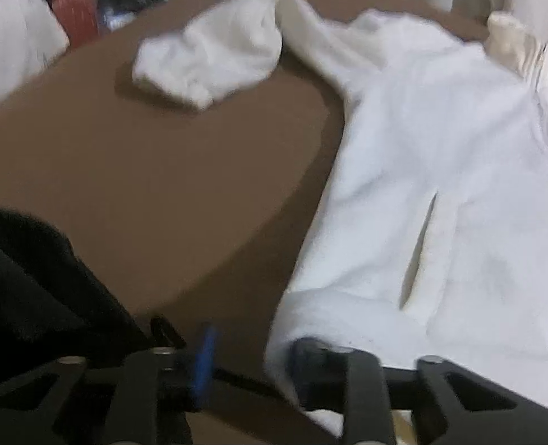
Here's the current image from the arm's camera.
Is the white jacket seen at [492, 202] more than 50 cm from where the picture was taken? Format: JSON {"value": false}
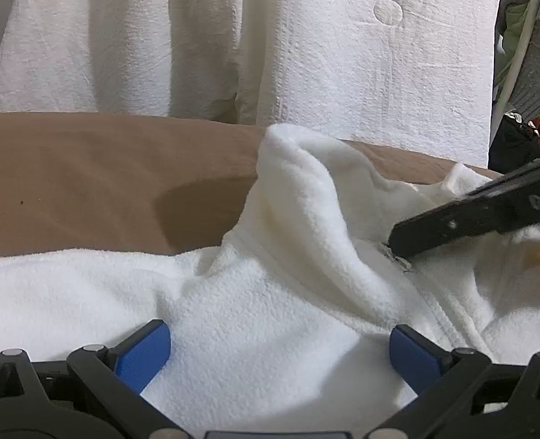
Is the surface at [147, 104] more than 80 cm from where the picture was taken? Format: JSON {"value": false}
